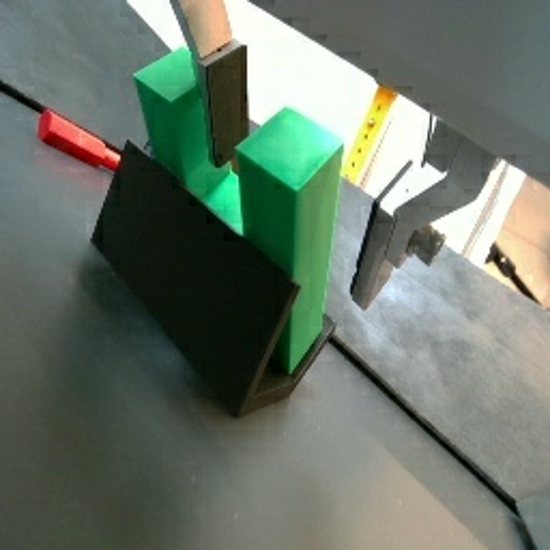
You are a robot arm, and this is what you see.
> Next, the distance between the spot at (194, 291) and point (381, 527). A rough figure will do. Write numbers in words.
Four inches
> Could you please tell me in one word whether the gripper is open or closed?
Open
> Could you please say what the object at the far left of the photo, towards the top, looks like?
A red handle-like piece
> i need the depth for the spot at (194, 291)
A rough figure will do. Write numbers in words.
Six inches
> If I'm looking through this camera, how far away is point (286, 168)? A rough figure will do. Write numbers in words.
Five inches
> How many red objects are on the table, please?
Just one
